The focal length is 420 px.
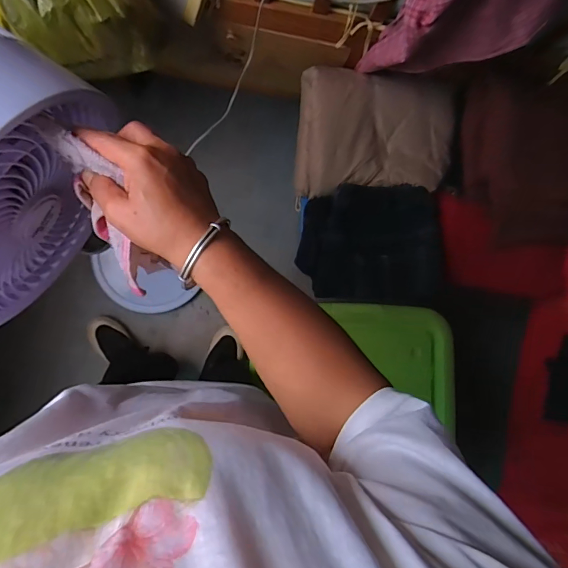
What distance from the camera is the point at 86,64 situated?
71.5 cm

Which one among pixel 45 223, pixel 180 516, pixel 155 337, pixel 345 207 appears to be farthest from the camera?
pixel 155 337

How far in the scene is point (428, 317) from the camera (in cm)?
94.4

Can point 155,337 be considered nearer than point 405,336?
No

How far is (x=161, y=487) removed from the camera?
208mm

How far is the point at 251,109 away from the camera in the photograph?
1.21 meters

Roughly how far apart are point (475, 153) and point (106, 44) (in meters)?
0.70

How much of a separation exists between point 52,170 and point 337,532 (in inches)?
14.56

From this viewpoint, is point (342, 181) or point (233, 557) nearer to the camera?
point (233, 557)

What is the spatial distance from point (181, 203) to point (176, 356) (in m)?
1.04

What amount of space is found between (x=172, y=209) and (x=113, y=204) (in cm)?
4.4

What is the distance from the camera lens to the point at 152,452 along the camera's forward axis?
23.2 cm

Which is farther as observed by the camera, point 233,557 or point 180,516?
point 180,516

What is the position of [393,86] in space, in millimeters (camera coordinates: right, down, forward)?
(229, -412, 882)

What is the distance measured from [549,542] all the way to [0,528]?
1.16 metres

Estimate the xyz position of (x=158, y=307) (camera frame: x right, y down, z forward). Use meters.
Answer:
(-0.370, 0.069, 1.244)

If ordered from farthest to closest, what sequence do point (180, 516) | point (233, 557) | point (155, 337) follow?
point (155, 337) > point (180, 516) > point (233, 557)

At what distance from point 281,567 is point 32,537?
112mm

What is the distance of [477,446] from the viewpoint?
1096 millimetres

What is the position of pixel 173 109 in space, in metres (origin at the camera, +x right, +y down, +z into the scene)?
(-0.355, -0.560, 1.358)

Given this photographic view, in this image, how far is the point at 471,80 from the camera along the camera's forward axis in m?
0.85

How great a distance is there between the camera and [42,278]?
1.587 ft

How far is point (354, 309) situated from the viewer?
94.2 cm
